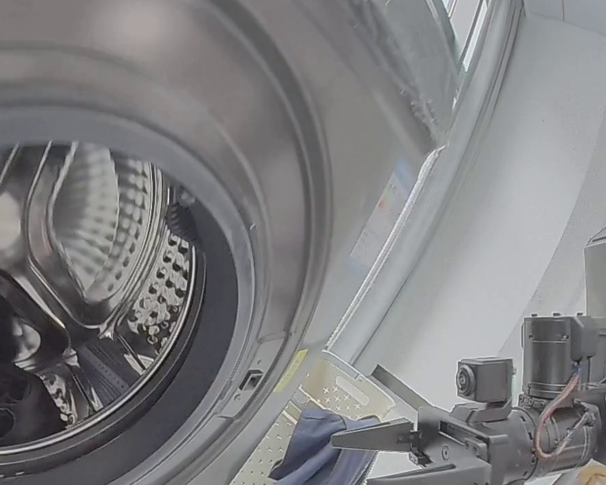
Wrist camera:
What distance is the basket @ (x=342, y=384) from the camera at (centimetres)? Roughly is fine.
101 centimetres or so.

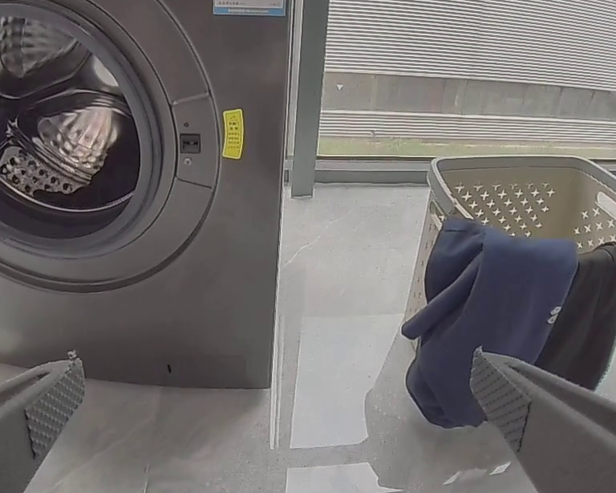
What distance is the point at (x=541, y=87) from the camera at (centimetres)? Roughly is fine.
128 centimetres or so.

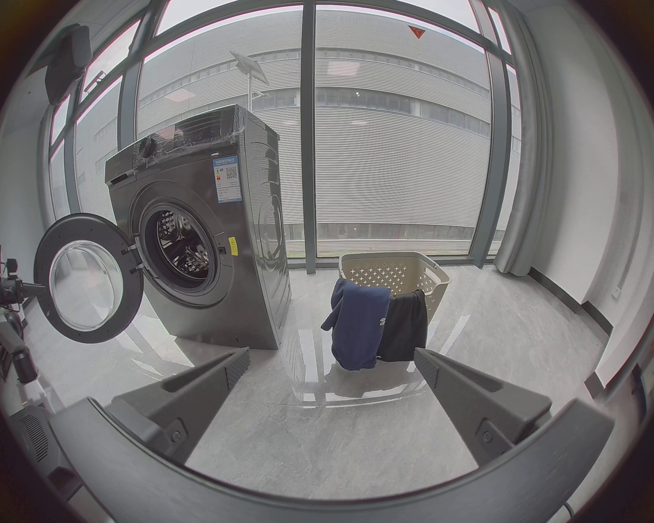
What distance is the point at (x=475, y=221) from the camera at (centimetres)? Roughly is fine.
128 centimetres or so.

